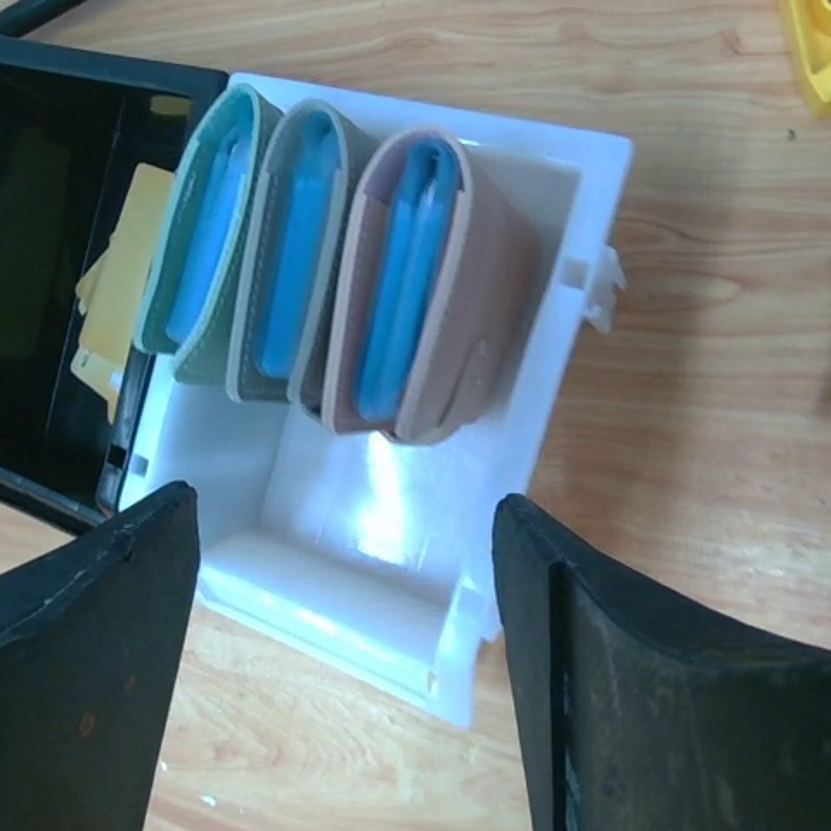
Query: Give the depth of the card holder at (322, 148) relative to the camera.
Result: 7.3 inches
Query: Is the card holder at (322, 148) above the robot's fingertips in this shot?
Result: yep
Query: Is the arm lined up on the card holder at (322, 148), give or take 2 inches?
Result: yep
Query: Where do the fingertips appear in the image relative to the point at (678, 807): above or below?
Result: above
